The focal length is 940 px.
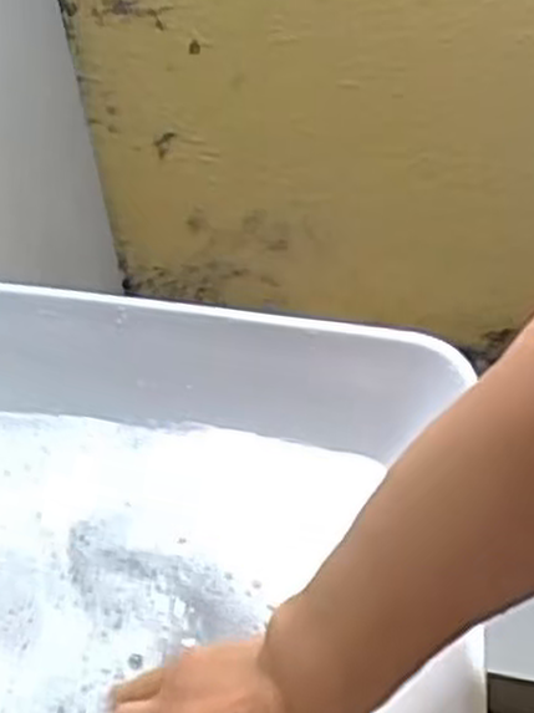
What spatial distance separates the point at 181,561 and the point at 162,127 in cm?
53.6

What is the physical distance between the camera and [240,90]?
0.916 meters

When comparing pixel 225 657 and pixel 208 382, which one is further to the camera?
pixel 208 382

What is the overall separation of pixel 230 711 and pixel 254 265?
29.34 inches

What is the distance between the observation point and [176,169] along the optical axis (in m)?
1.025

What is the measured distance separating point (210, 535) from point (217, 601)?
0.037 metres

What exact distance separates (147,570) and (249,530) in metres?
0.066

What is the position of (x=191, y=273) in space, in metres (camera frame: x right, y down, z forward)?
(-0.098, -0.107, 1.206)

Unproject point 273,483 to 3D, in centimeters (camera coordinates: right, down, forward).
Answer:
(0.3, 7.7, 61.1)

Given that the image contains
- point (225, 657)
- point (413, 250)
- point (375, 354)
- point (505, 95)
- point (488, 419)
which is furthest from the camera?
point (413, 250)

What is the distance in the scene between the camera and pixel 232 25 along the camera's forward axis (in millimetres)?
846

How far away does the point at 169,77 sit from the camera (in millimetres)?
915

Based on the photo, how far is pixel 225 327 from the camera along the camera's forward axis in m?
0.576

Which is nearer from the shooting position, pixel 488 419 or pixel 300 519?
pixel 488 419

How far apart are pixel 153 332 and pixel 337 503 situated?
0.154 metres

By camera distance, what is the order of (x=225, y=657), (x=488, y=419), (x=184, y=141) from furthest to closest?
(x=184, y=141)
(x=225, y=657)
(x=488, y=419)

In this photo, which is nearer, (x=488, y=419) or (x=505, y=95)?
(x=488, y=419)

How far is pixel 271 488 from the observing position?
610 mm

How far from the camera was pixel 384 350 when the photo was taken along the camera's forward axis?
1.878 ft

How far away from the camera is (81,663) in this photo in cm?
55.8

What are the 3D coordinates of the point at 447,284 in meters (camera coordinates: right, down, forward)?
(0.211, -0.088, 1.138)

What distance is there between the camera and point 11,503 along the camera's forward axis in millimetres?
602

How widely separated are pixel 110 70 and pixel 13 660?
58.2cm
